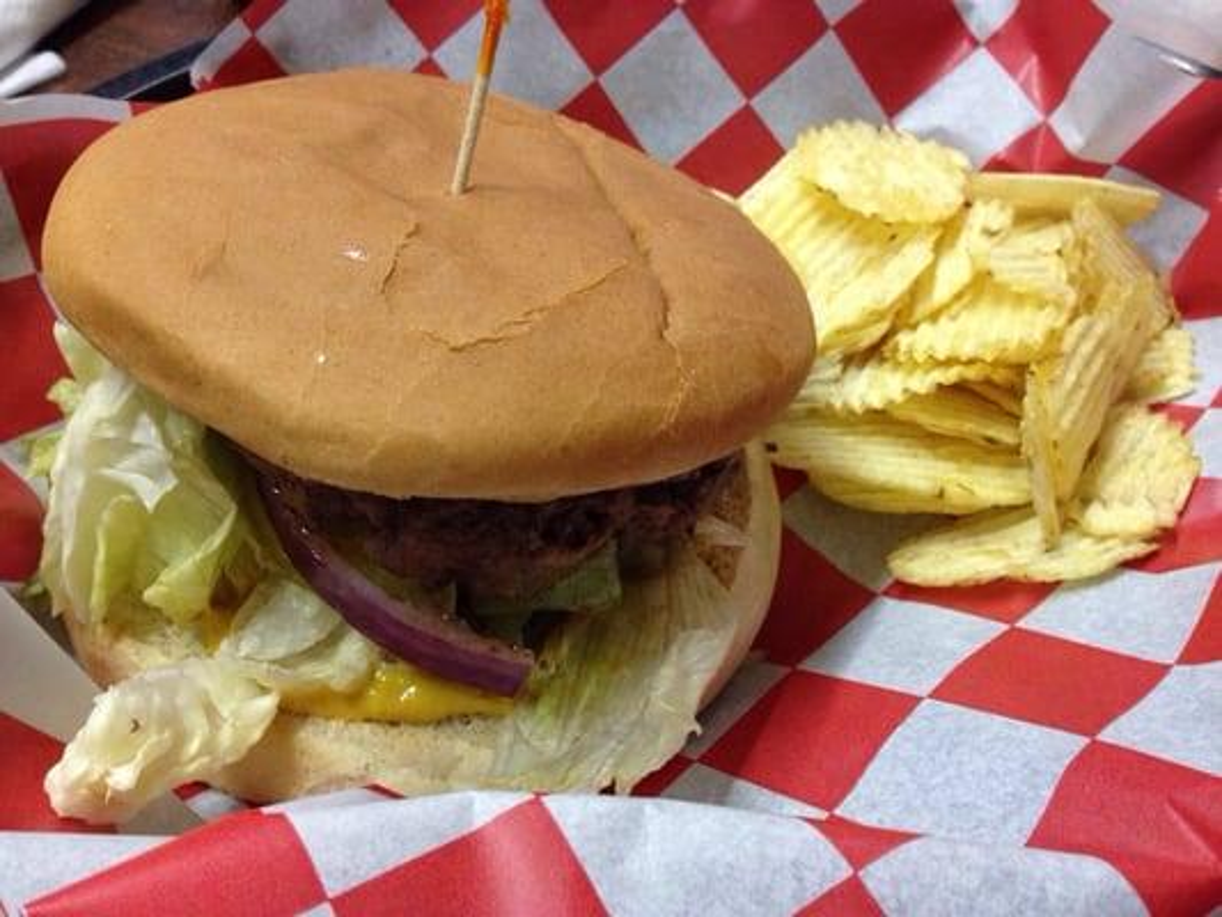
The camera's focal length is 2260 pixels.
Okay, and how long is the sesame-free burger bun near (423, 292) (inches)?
4.5 inches
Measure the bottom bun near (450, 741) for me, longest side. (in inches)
4.2 inches
